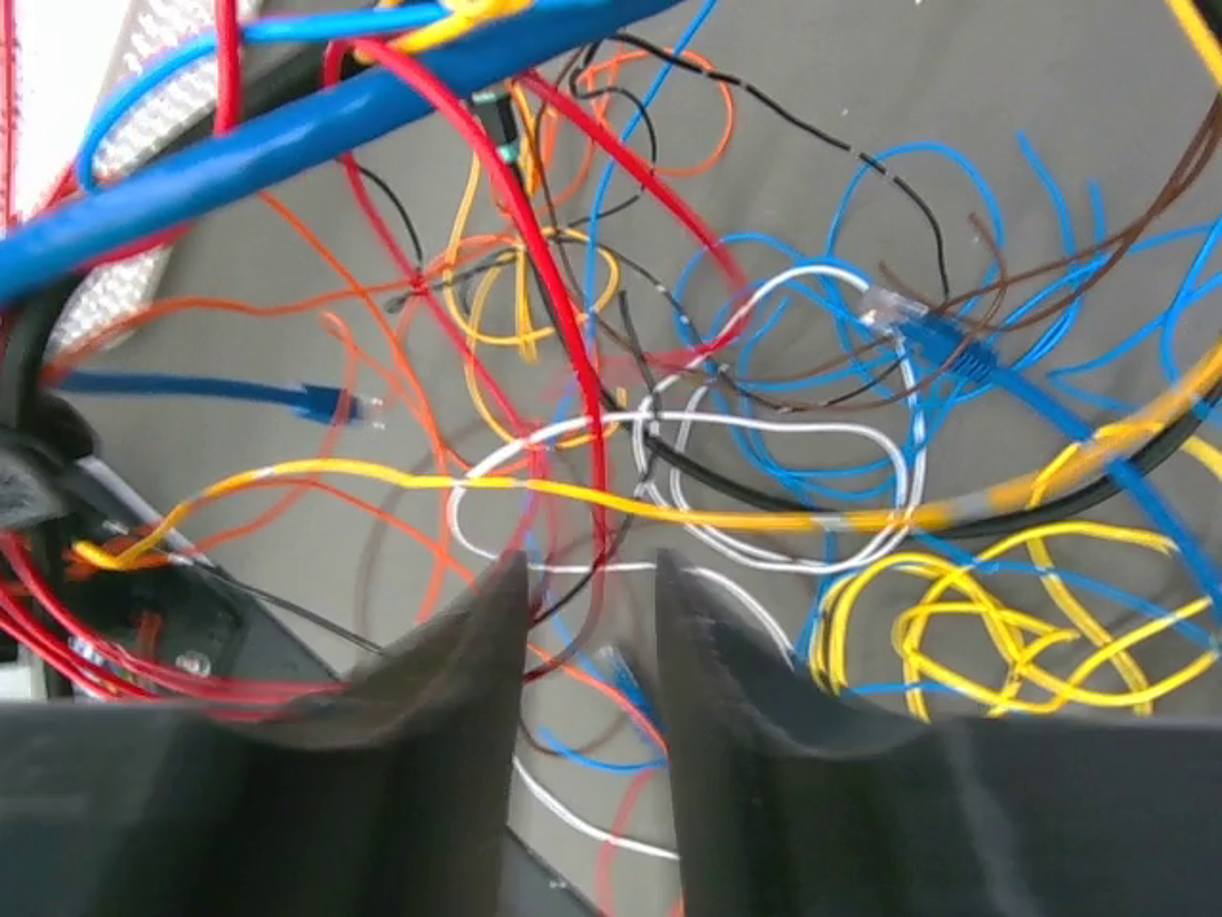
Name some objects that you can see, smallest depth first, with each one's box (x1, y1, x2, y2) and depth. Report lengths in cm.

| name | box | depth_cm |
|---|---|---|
| yellow cable | [810, 437, 1222, 716] | 26.2 |
| blue ethernet cable | [874, 290, 1222, 625] | 28.0 |
| red wire | [596, 770, 657, 917] | 32.5 |

